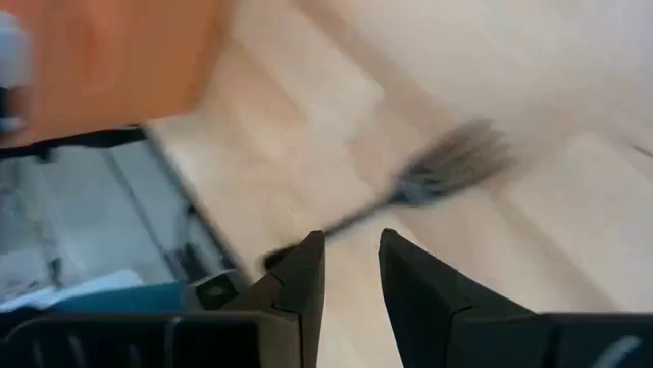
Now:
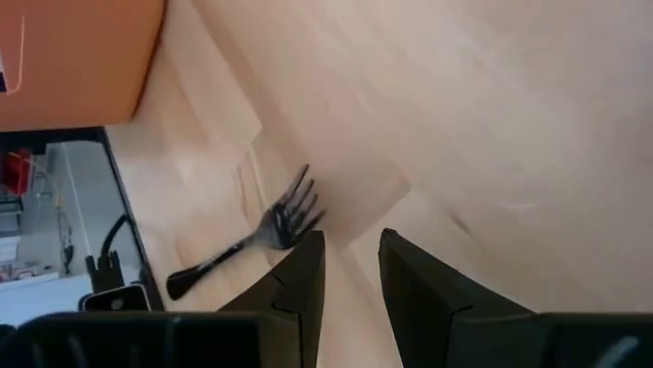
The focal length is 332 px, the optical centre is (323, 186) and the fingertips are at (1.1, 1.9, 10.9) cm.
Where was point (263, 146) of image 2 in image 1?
[385, 113]
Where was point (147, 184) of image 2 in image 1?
[218, 170]
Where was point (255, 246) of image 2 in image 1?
[380, 210]
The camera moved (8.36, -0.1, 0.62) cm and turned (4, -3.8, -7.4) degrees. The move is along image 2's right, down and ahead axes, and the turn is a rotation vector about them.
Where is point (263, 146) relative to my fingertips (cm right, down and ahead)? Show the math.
Same point in image 1: (385, 113)
Lens distortion: small
With the camera's turn undone = (385, 113) rotated by (-4, 3.8, 7.4) degrees = (415, 146)
Disparity in x = 415 - 263 = 152 px
Pixels from centre = 415 - 323 = 92 px
Depth = (focal length * move right - pixels from centre * move ahead) / disparity = (332 * 8.36 - 92 * 0.62) / 152 = (2775.52 - 57.04) / 152 = 2718.48 / 152 = 17.9 cm
Right of the camera = (x - centre x) * depth / focal length = (263 - 323) * 17.9 / 332 = -3.2 cm
Down from the camera = (y - centre y) * depth / focal length = (146 - 186) * 17.9 / 332 = -2.2 cm
Offset = (right, down, depth) - fingertips = (-3.2, -2.2, 17.9) - (1.1, 1.9, 10.9) = (-4.3, -4.1, 7.0) cm
Between the fingers? no
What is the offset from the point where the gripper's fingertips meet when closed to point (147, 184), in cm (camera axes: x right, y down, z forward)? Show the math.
Same point in image 1: (218, 170)
Lens distortion: small
With the camera's turn undone = (218, 170) rotated by (-4, 3.8, 7.4) degrees = (243, 182)
Disparity in x = 243 - 147 = 96 px
Pixels from centre = 243 - 323 = -80 px
Depth = (focal length * move right - pixels from centre * move ahead) / disparity = (332 * 8.36 - (-80) * 0.62) / 96 = (2775.52 - (-49.6)) / 96 = 2825.12 / 96 = 29.4 cm
Right of the camera: about -15.7 cm
Down from the camera: about -0.2 cm
Offset = (right, down, depth) - fingertips = (-15.7, -0.2, 29.4) - (1.1, 1.9, 10.9) = (-16.8, -2.1, 18.5) cm
Between the fingers? no
